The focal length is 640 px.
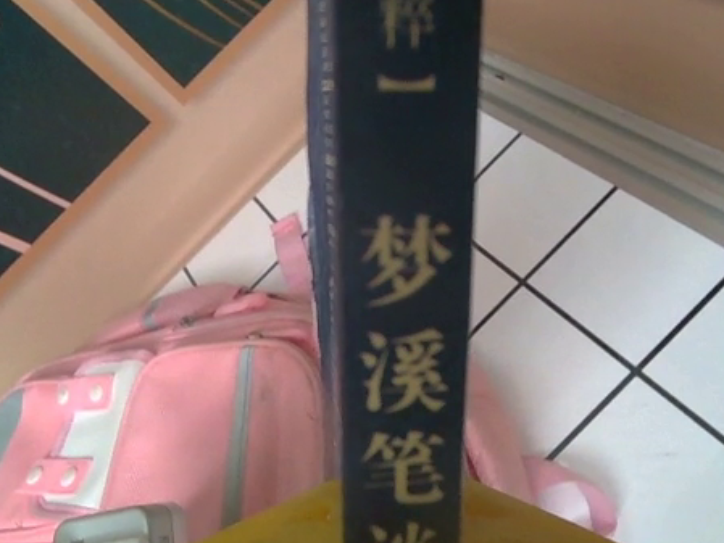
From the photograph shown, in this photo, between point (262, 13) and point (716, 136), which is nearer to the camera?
point (716, 136)

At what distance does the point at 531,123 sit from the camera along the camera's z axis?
0.509m

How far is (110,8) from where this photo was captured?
53.0cm

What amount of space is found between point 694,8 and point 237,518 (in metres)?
0.388

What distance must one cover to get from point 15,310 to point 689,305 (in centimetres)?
57.9

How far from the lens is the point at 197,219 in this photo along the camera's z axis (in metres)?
0.661

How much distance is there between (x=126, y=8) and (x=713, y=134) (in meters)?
0.465

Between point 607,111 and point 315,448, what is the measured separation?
1.088ft

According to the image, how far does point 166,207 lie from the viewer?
0.642 metres

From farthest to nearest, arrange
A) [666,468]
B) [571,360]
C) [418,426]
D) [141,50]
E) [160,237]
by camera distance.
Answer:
[160,237] > [141,50] > [571,360] > [666,468] > [418,426]

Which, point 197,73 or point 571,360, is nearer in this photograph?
point 571,360

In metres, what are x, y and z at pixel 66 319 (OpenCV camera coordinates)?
(-0.296, 0.049, 0.647)

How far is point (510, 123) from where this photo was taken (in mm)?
521

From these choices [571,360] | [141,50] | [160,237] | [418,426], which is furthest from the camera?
[160,237]

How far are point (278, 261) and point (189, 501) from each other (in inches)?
10.44

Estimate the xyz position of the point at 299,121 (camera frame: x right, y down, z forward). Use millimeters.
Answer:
(-64, -154, 660)

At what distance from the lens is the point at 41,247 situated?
0.598 metres

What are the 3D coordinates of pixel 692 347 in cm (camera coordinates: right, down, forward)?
(19.2, 4.4, 36.0)

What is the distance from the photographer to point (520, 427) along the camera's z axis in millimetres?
389

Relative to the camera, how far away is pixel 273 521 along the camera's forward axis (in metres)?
0.076

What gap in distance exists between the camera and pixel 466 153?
4.3cm

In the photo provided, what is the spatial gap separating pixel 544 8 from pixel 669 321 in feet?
0.879

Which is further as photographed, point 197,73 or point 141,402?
point 197,73
